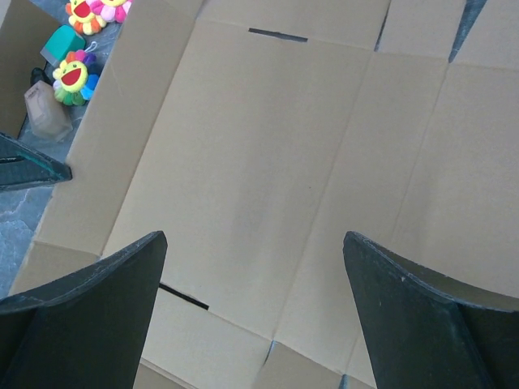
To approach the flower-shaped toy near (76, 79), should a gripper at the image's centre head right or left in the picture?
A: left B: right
A: left
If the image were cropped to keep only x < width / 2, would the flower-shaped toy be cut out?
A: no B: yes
A: no
